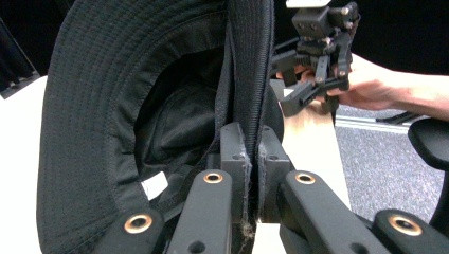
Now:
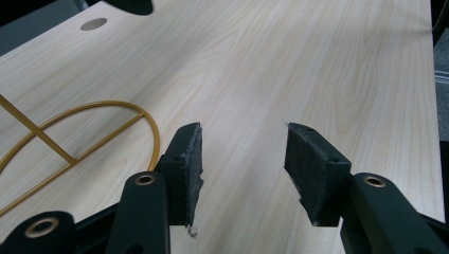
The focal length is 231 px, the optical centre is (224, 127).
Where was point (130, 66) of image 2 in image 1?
out of view
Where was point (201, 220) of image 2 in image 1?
out of view
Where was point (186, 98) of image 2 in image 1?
out of view
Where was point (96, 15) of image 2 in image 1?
out of view
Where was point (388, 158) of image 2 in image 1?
out of view
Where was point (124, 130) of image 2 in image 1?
out of view
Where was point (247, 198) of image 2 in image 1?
out of view
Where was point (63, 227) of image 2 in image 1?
on the gripper
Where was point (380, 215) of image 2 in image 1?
on the gripper
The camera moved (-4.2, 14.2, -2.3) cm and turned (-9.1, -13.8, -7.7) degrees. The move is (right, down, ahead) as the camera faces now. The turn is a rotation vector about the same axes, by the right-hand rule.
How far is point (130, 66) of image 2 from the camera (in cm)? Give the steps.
In image 1: out of view, so can't triangulate
Depth ≈ 31.4 cm
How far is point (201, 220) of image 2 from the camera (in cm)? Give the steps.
In image 1: out of view, so can't triangulate
Depth ≈ 16.8 cm
